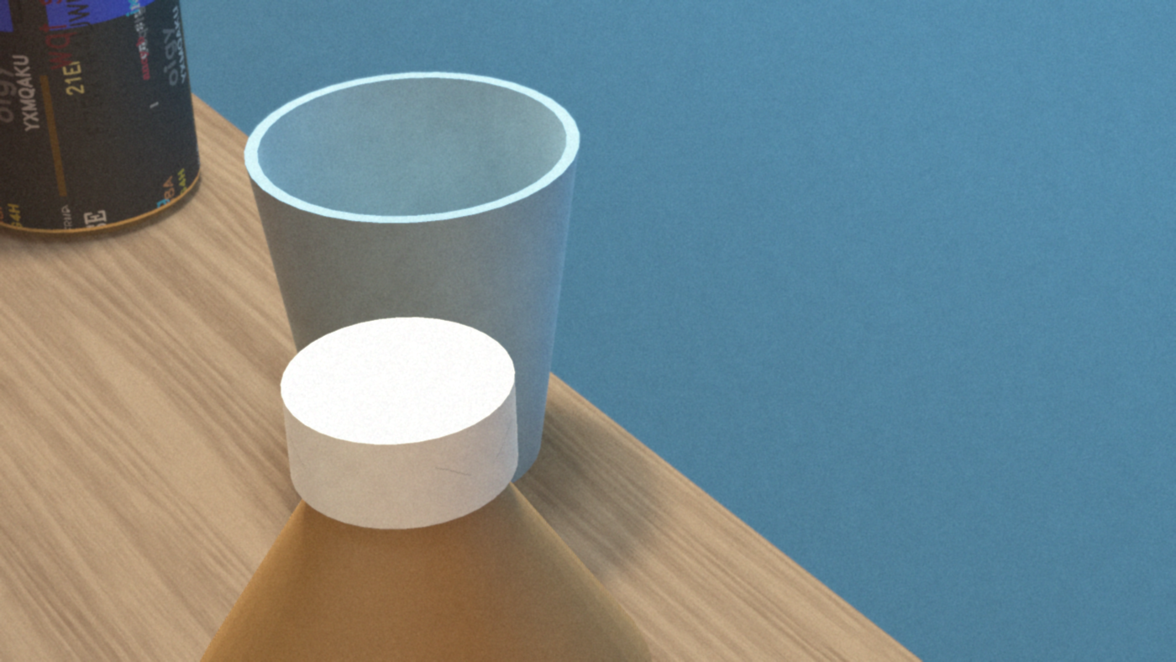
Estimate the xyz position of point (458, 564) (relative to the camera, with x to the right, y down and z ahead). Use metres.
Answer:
(-0.017, 0.030, 0.276)

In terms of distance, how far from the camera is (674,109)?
96.6 centimetres

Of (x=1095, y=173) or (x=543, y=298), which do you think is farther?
(x=1095, y=173)

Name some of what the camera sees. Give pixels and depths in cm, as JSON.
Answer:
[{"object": "cup", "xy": [418, 172], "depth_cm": 55.9}]

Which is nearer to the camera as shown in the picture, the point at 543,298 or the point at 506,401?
the point at 506,401

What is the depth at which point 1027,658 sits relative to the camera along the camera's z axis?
0.88 meters

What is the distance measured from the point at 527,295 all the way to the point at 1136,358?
33.1 cm

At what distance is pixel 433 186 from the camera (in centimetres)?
56.0

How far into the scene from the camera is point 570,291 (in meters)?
1.10

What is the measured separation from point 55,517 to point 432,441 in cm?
29.8

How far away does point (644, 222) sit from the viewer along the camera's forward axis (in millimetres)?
1018

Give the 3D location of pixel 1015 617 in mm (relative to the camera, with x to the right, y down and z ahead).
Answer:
(174, 117, 875)

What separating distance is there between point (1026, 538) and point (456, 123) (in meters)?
0.39

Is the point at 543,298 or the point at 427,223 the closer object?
the point at 427,223

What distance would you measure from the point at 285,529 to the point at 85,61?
0.37 metres

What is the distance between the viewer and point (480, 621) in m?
0.28

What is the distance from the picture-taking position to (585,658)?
0.944 ft

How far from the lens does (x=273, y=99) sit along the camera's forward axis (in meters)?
1.34
